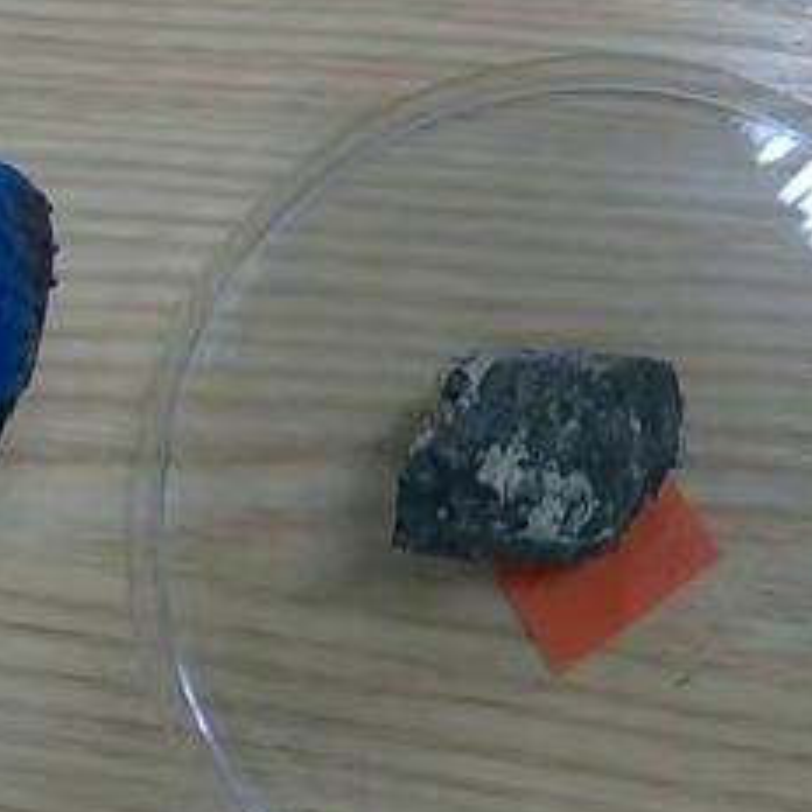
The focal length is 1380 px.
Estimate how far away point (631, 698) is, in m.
0.138
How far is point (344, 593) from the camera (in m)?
0.141
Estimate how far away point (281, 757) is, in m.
0.138
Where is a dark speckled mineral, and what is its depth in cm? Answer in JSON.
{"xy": [533, 453], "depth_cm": 12.1}
